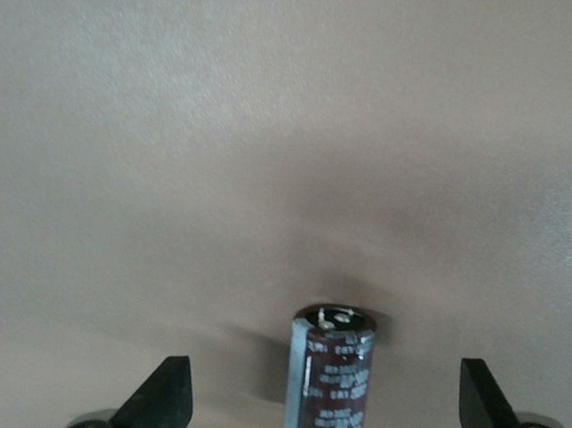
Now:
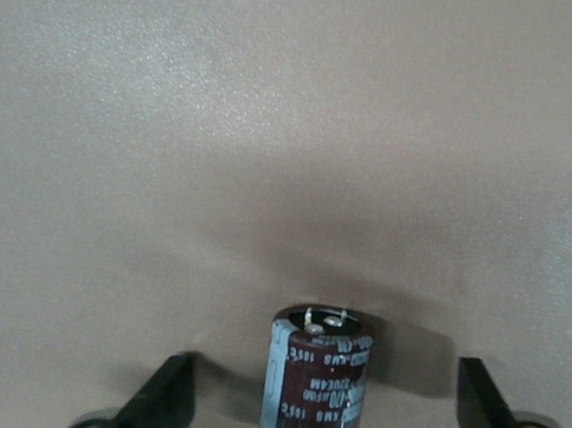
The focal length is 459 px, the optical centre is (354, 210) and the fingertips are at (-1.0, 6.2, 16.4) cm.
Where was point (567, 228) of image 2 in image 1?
[565, 207]
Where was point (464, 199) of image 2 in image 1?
[460, 182]
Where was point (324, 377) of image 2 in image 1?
[335, 364]
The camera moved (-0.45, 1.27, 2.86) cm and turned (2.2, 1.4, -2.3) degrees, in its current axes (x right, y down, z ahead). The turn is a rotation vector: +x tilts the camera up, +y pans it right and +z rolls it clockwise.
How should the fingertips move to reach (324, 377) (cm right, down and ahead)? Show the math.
Same point in image 1: (335, 364)
Lens distortion: small
With the camera's turn undone = (335, 364) rotated by (-2.2, -1.4, 2.3) degrees = (317, 383)
Parallax in x = 317 − 324 = -7 px, too small to triangulate
Depth ≈ 12.2 cm
Right of the camera = (x − centre x) × depth / focal length = (324 − 354) × 12.2 / 459 = -0.8 cm
Down from the camera = (y − centre y) × depth / focal length = (377 − 210) × 12.2 / 459 = 4.4 cm
Offset = (right, down, depth) − fingertips = (-0.8, 4.4, 12.2) − (-1.0, 6.2, 16.4) = (0.2, -1.8, -4.2) cm
If I closed now, would that point be between the fingertips? no
